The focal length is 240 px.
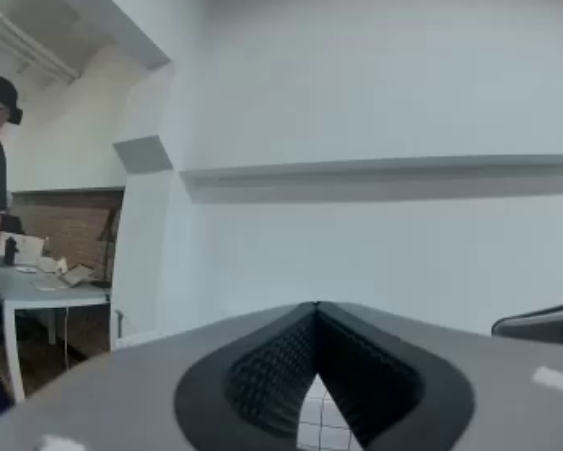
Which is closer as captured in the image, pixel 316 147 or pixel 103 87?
pixel 316 147

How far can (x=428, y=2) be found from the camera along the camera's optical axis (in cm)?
92.1

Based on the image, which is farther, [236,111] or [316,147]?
[236,111]

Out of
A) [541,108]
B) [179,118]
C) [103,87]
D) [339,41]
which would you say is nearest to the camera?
[541,108]

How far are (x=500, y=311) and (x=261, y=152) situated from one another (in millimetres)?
1346

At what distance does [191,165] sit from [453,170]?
1.342m

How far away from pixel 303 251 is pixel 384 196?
1.541 ft

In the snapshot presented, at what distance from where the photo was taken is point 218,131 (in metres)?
1.253

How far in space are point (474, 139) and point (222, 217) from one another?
4.302 feet

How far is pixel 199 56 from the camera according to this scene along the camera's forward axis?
135.0 cm

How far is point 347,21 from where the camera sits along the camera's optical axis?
1082mm

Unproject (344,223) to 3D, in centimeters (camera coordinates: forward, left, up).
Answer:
(112.8, -29.2, 0.4)

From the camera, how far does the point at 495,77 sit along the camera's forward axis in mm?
776

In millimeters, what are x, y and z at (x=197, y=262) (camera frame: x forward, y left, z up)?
(1381, 469, -214)

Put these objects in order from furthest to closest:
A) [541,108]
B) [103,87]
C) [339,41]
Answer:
[103,87] > [339,41] > [541,108]

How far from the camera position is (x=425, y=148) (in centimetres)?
88.3

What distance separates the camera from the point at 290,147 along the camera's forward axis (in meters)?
1.095

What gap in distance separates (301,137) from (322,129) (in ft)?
0.347

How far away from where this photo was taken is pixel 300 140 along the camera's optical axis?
1.083 meters

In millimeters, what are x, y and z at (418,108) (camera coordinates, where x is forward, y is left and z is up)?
(907, -610, 519)

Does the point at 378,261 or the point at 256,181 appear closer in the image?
the point at 378,261

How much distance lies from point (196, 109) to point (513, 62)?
1.798m

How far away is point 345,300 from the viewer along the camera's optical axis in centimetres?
108.7
